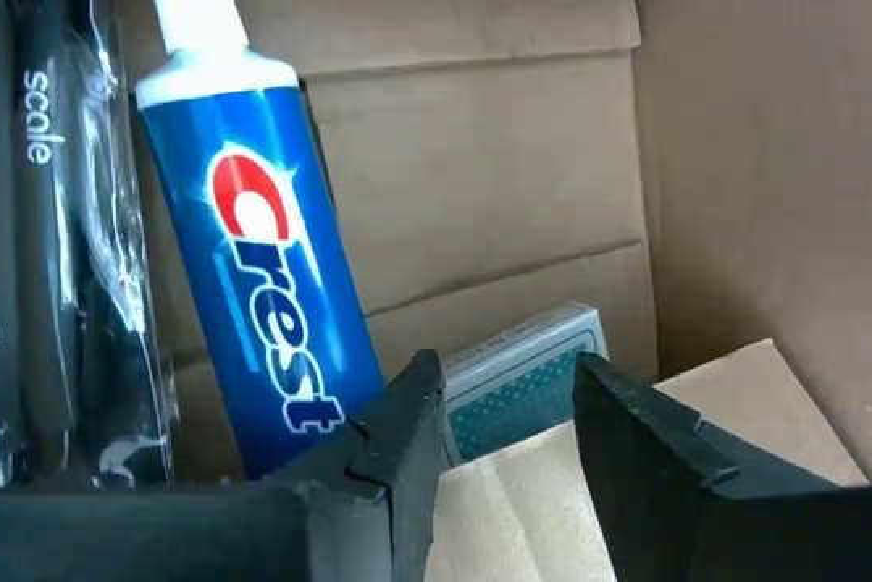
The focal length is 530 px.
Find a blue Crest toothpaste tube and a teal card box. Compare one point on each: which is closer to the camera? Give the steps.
Blue Crest toothpaste tube: at (264, 291), depth: about 11.9 cm
Teal card box: at (512, 388), depth: about 16.8 cm
Depths: 11.9 < 16.8
Closer: blue Crest toothpaste tube
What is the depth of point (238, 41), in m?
0.11
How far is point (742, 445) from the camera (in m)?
0.07
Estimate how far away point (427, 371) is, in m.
0.09
